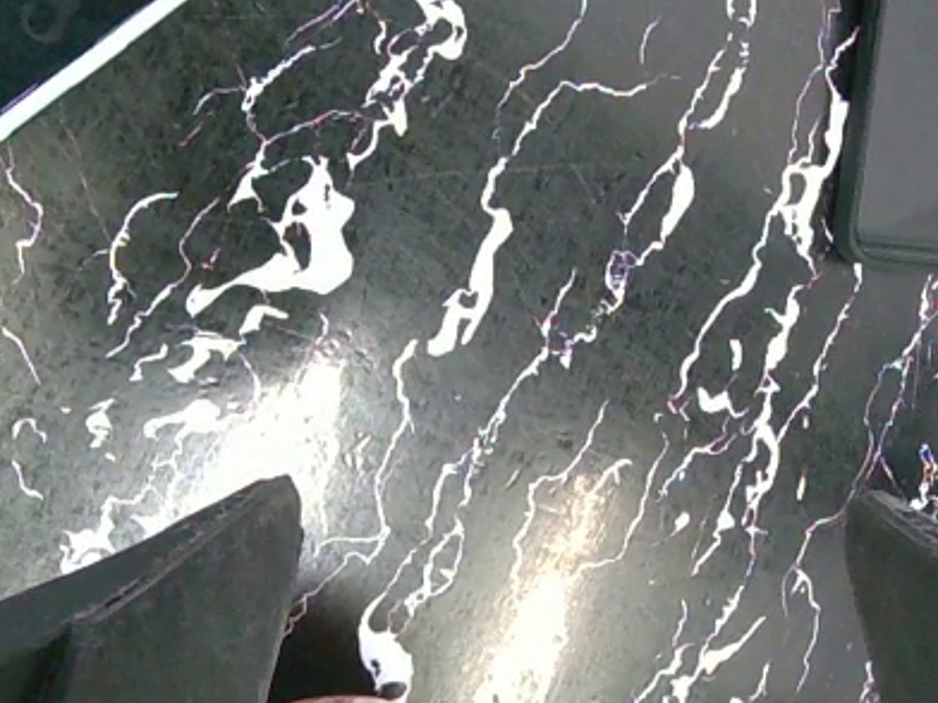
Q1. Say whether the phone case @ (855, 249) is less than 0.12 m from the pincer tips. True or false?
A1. false

